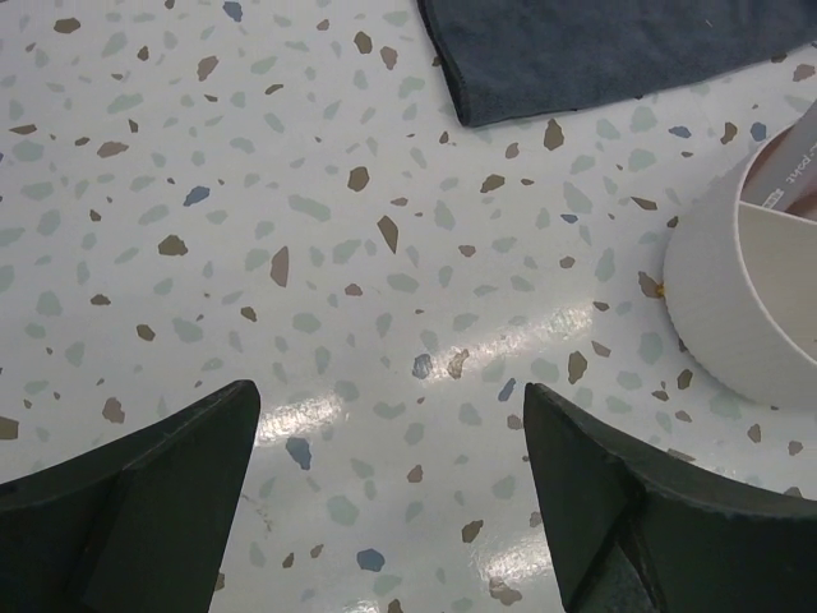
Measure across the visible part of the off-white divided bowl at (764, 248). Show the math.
Real size ≈ 12.5 cm
Edge pixels: (740, 164), (740, 393)
Size in pixels = 393 - 164 = 229 px
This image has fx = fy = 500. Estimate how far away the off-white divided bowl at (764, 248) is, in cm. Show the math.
Depth = focal length × real size / size in pixels = 500 × 12.5 / 229 = 27.3 cm
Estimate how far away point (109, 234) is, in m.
0.326
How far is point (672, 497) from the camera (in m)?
0.068
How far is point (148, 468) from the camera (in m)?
0.085
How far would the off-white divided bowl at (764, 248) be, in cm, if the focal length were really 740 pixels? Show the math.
Depth = focal length × real size / size in pixels = 740 × 12.5 / 229 = 40.4 cm
